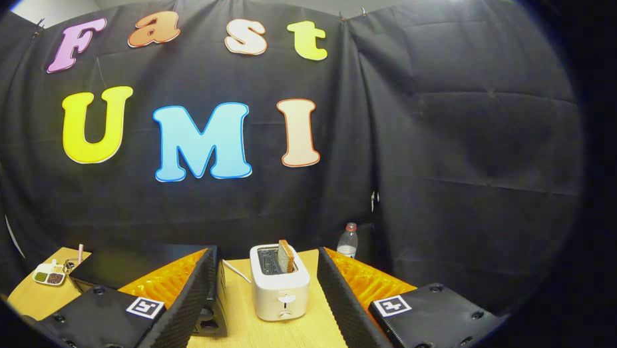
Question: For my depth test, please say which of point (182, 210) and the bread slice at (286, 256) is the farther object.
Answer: Point (182, 210)

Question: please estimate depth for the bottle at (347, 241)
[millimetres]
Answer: 644 millimeters

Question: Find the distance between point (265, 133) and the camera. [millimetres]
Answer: 768 millimeters

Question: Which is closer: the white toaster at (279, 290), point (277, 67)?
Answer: The white toaster at (279, 290)

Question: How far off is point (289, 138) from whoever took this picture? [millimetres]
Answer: 815 millimeters

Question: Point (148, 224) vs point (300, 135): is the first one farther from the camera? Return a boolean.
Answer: False

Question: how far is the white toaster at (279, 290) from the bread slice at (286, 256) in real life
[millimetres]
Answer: 95 millimeters

